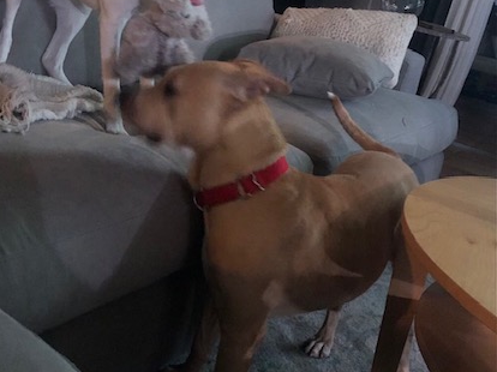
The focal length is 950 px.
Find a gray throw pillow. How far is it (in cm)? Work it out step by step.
Pixel: (319, 65)
Edges: (241, 49), (390, 78)
Size in pixels = √((390 − 241)² + (78 − 49)²) = 152 px
Physical size ≈ 50.2 cm
Distance from the camera = focal length × physical size / size in pixels = 950 × 50.2 / 152 = 313.8 cm
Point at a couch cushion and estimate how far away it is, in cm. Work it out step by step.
Pixel: (373, 117)
Edges: (280, 126), (455, 126)
Size in pixels = 455 − 280 = 175 px
Physical size ≈ 57.8 cm
Distance from the camera = focal length × physical size / size in pixels = 950 × 57.8 / 175 = 313.8 cm
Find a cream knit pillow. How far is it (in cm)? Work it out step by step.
Pixel: (354, 31)
Edges: (280, 17), (408, 41)
Size in pixels = √((408 − 280)² + (41 − 17)²) = 130 px
Physical size ≈ 48.1 cm
Distance from the camera = focal length × physical size / size in pixels = 950 × 48.1 / 130 = 351.5 cm
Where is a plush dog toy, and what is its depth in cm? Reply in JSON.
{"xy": [160, 33], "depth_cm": 243.8}
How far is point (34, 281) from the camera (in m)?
2.119
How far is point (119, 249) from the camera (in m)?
2.252
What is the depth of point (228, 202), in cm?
227.0
